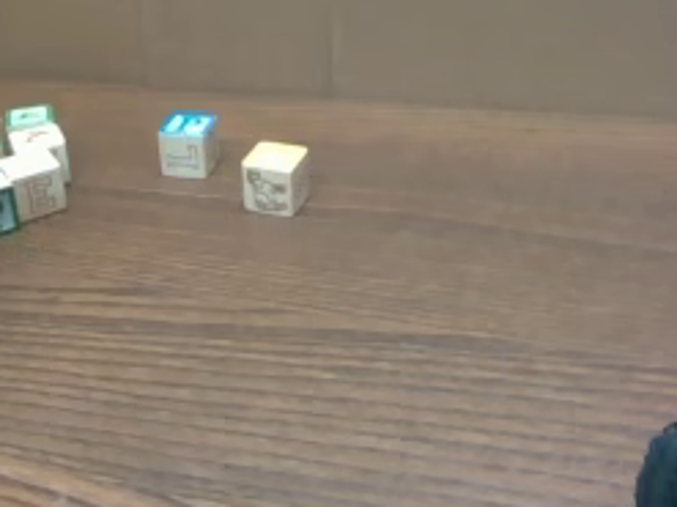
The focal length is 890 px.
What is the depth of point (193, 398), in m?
0.374
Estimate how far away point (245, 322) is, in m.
0.418
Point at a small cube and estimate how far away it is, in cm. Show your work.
Pixel: (275, 165)
Edge pixels: (275, 143), (275, 215)
Size in pixels = 215 − 143 = 72 px
Physical size ≈ 4.0 cm
Depth = focal length × physical size / size in pixels = 890 × 4.0 / 72 = 49.4 cm
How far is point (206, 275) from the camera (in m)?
0.456
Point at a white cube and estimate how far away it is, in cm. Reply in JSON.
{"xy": [34, 168], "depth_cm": 51.3}
